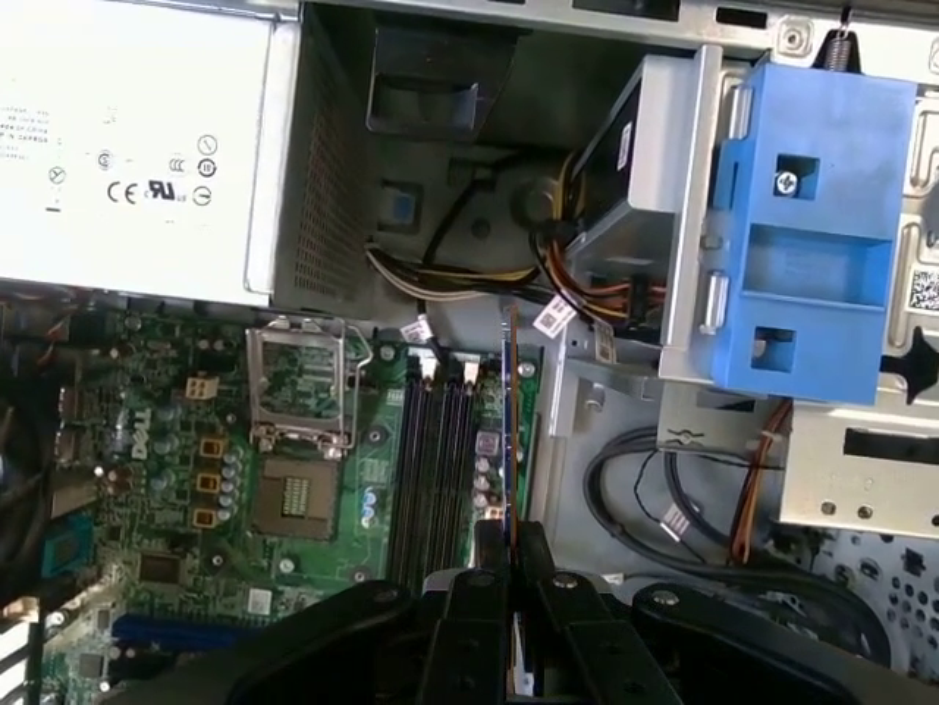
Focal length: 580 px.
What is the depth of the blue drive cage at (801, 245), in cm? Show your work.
Real size ≈ 8.1 cm
Endpoints: (782, 394), (824, 71)
Size in pixels = √((824 - 782)² + (394 - 71)²) = 326 px
Depth = focal length · real size / size in pixels = 580 · 8.1 / 326 = 14.4 cm
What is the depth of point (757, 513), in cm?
31.4
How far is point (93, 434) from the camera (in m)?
0.30
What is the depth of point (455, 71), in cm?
15.5
